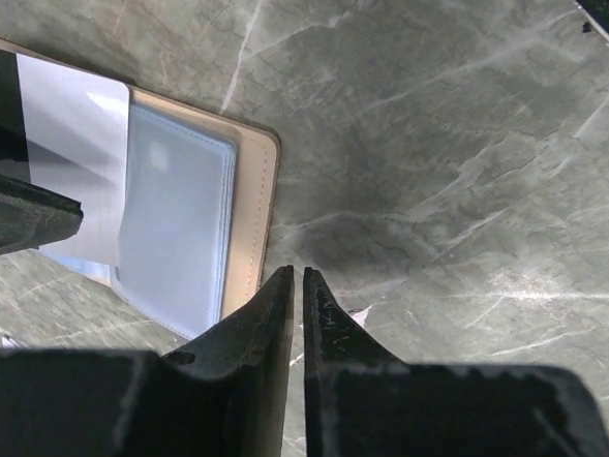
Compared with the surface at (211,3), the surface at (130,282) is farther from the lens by 7cm.
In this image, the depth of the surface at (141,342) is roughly 24cm.
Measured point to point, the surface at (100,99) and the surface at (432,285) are 13cm apart.
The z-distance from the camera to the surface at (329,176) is 14cm.
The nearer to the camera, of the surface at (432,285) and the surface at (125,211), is the surface at (432,285).
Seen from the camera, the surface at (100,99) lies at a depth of 15cm.
